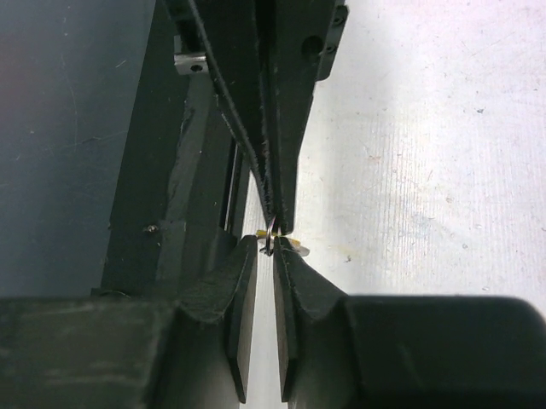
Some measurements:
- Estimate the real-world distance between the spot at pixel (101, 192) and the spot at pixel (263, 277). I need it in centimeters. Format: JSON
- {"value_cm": 21.7}
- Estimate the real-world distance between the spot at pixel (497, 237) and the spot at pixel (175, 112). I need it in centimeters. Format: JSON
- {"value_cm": 35.4}
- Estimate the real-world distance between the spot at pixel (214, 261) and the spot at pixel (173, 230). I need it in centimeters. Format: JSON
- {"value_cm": 5.7}
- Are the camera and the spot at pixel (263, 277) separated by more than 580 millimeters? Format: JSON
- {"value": false}
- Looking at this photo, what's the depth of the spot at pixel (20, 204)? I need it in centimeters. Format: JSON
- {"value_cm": 41.2}
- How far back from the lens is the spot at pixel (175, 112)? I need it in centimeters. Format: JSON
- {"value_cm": 39.3}
